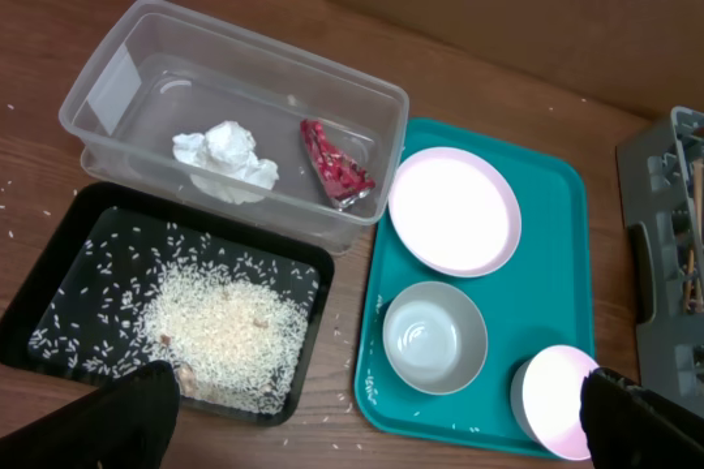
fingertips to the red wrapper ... 0.428 m
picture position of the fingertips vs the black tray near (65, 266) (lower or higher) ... Lower
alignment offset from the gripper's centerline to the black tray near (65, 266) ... Left: 0.313 m, then down: 0.138 m
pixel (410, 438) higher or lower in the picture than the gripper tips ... Lower
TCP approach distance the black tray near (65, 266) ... 0.288 m
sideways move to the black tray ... Left: 0.313 m
